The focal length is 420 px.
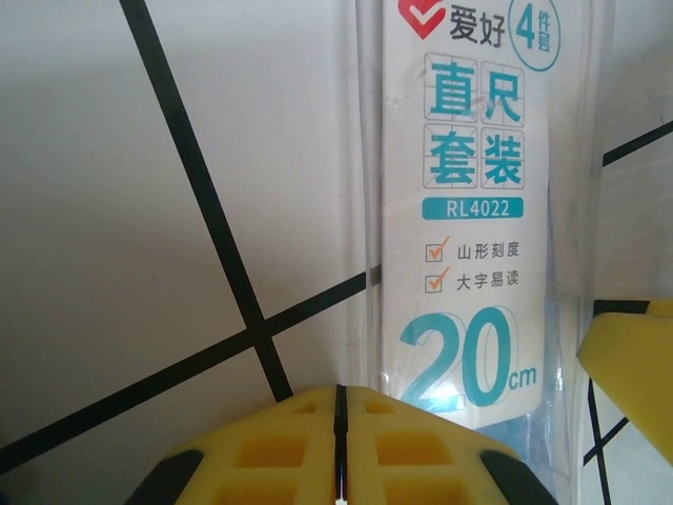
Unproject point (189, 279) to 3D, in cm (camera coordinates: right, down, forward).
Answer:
(-2.7, 0.5, 7.7)

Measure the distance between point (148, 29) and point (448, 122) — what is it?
6.4 centimetres

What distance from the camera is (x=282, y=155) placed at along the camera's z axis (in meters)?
0.083

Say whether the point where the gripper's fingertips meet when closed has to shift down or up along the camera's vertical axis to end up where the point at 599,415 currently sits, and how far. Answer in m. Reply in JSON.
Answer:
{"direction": "down", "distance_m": 0.024}

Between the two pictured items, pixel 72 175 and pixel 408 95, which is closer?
pixel 72 175

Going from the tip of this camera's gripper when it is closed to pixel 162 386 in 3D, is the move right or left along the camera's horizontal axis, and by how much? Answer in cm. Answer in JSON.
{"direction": "left", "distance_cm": 3.3}

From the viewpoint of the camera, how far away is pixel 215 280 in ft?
0.260

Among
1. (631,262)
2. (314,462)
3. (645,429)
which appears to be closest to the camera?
(314,462)

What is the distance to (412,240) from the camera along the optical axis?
0.097 m

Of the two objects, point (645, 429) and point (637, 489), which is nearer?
point (645, 429)

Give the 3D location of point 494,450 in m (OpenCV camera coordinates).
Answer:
(0.025, 0.030, 0.064)

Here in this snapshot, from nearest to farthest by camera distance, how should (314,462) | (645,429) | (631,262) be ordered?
1. (314,462)
2. (645,429)
3. (631,262)

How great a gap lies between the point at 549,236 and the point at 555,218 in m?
0.011

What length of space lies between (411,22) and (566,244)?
83mm

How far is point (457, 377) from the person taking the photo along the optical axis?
103 mm

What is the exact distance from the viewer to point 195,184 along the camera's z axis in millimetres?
76

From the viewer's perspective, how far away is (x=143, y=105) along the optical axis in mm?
70

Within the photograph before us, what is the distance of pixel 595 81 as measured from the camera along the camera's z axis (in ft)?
0.415

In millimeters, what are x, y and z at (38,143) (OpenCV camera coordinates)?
(-46, -17, 64)

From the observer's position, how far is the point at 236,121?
0.256ft

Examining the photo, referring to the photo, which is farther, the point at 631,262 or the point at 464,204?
the point at 631,262

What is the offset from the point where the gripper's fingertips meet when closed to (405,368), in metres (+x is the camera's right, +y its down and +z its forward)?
(0.015, -0.007, 0.005)

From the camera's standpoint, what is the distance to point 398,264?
3.78 inches

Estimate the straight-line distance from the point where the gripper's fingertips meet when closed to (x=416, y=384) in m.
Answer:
0.020

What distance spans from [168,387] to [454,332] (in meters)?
0.065

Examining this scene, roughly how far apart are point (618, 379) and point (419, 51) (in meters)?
0.088

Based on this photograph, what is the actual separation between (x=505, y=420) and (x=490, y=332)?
27 millimetres
